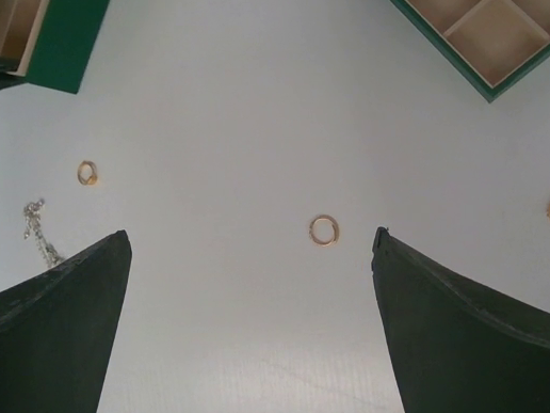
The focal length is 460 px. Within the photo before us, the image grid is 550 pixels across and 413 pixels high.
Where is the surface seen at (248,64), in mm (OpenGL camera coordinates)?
(-21, 114, -365)

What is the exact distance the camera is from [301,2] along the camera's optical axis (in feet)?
1.142

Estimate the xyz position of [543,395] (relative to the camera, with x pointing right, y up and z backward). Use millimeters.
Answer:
(37, -26, -65)

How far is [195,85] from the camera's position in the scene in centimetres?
38.4

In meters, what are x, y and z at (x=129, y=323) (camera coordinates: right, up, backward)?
(-0.133, -0.106, -0.416)

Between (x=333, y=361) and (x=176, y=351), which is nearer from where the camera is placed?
(x=333, y=361)

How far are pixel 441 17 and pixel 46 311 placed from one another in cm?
30.5

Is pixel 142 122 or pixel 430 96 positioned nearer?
pixel 430 96

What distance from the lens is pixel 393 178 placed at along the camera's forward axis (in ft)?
1.074

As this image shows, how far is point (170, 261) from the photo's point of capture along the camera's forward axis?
398 mm

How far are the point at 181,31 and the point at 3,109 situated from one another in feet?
0.754

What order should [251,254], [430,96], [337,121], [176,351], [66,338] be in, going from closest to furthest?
[66,338] → [430,96] → [337,121] → [251,254] → [176,351]

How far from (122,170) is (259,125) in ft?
0.464

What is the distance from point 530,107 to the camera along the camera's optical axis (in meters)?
0.295

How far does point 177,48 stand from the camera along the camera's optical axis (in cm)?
39.0

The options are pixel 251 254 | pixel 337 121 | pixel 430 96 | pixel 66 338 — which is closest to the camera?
pixel 66 338

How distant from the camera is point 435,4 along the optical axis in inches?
12.05

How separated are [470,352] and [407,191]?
9.76 inches

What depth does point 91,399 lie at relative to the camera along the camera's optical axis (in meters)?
0.114

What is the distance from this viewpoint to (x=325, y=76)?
13.49 inches

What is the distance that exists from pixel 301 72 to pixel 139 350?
0.918 feet

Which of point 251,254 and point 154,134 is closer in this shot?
point 251,254

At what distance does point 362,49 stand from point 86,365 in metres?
0.290
